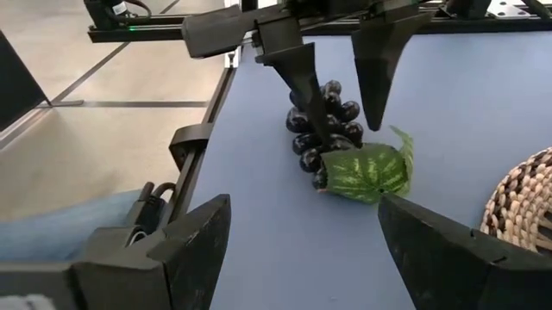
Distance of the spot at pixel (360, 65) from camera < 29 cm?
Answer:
Yes.
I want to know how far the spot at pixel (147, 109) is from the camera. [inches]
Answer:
Approximately 70.4 in.
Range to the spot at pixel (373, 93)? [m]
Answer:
Approximately 0.195 m.
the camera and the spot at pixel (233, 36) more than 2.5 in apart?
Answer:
Yes.
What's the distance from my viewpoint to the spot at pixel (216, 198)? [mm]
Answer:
Approximately 101 mm.
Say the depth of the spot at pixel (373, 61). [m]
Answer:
Approximately 0.189 m.
